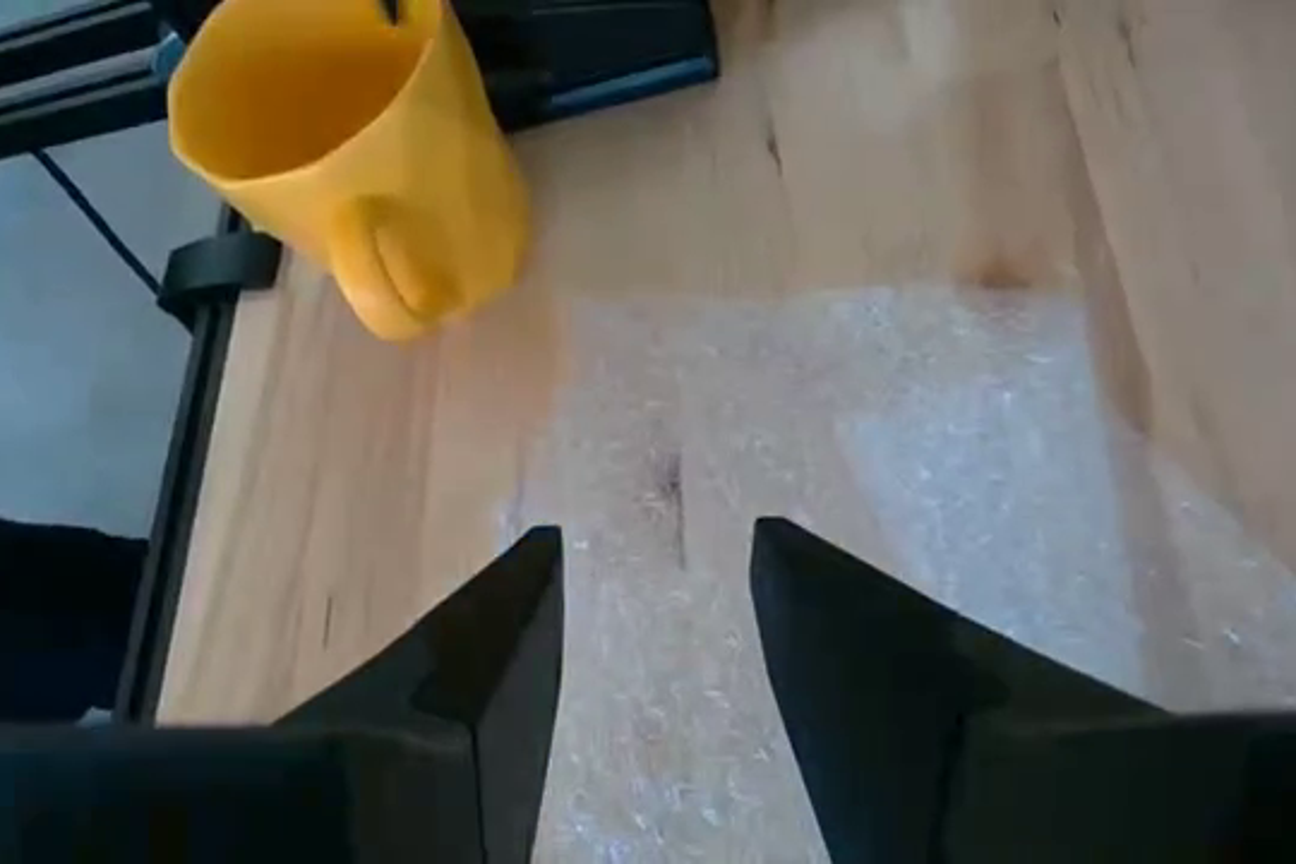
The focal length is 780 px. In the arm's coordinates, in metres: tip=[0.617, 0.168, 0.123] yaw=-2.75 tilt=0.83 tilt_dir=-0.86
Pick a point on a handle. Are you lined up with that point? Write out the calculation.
Handle: pixel (402, 291)
Where the gripper would land if it went straight down: (770, 675)
Offset right in the image ≈ -0.091 m
Offset up in the image ≈ 0.106 m
Image right, in the arm's axes = (cos(yaw), sin(yaw)) = (cos(-2.75), sin(-2.75)) = (-0.924, -0.382)
Image up, in the arm's axes = (-sin(yaw), cos(yaw)) = (0.382, -0.924)
Move = offset right * image right + offset up * image up = -0.091 * (-0.924, -0.382) + 0.106 * (0.382, -0.924) = (0.125, -0.063) m
Target = tip + move = (0.617, 0.168) + (0.125, -0.063) = (0.742, 0.105) m
Distance to move = sqrt(0.125^2 + (-0.063)^2) = 0.140 m
Lined up (within 0.02 m)? 0.140 >= 0.02, so no
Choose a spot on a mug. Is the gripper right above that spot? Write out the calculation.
Mug: pixel (332, 121)
Where the gripper would land if it went straight down: (770, 675)
Offset right in the image ≈ -0.126 m
Offset up in the image ≈ 0.182 m
Image right, in the arm's axes = (cos(yaw), sin(yaw)) = (cos(-2.75), sin(-2.75)) = (-0.924, -0.382)
Image up, in the arm's axes = (-sin(yaw), cos(yaw)) = (0.382, -0.924)
Move = offset right * image right + offset up * image up = -0.126 * (-0.924, -0.382) + 0.182 * (0.382, -0.924) = (0.186, -0.120) m
Target = tip + move = (0.617, 0.168) + (0.186, -0.120) = (0.803, 0.048) m
Distance to move = sqrt(0.186^2 + (-0.120)^2) = 0.221 m
Lined up (within 0.02 m)? 0.221 >= 0.02, so no
